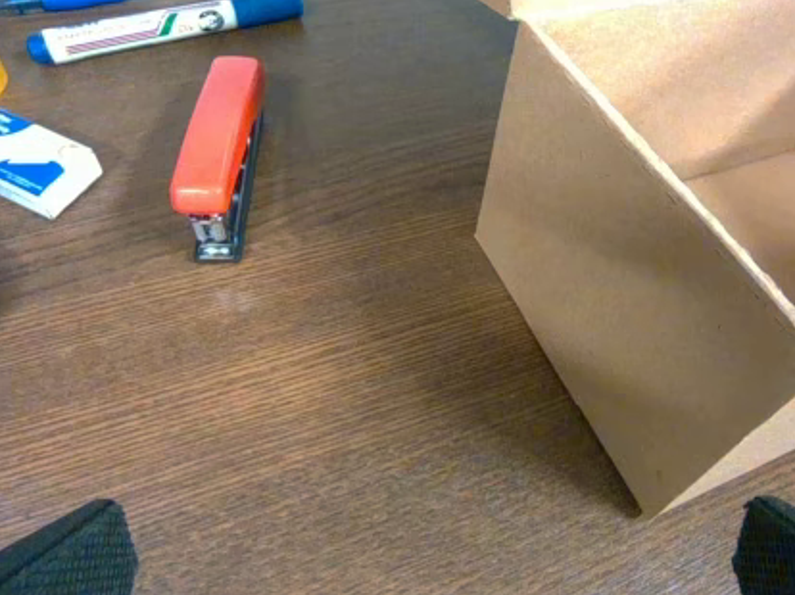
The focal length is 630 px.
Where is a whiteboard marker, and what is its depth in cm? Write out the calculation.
Position in the image: (68, 43)
Opposite edges: (30, 50), (302, 3)
Apparent size = sqrt((302 - 30)^2 + (50 - 3)^2) = 276 px
Physical size ≈ 13.7 cm
Distance from the camera = focal length * physical size / apparent size = 630 * 13.7 / 276 = 31.3 cm
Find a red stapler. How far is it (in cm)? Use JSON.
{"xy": [214, 175], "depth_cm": 22.0}
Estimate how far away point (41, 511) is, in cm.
18.9
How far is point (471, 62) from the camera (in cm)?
34.2
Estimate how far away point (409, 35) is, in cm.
35.2
